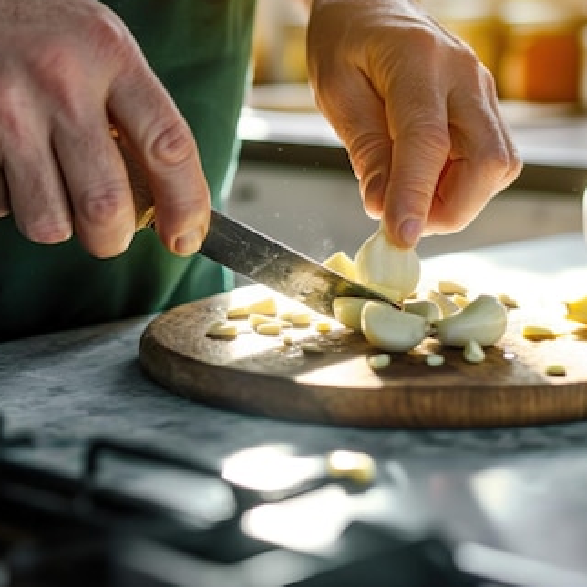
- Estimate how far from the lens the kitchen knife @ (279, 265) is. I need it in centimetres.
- It's roughly 108.2 centimetres from the lens.
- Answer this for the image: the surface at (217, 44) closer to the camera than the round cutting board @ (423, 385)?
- Nope.
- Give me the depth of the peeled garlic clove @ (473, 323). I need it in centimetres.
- The camera is 103.1 centimetres from the peeled garlic clove @ (473, 323).
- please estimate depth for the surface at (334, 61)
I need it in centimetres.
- Around 118.2 centimetres.
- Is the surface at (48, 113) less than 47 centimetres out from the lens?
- Nope.
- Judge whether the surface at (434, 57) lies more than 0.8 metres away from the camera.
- Yep.
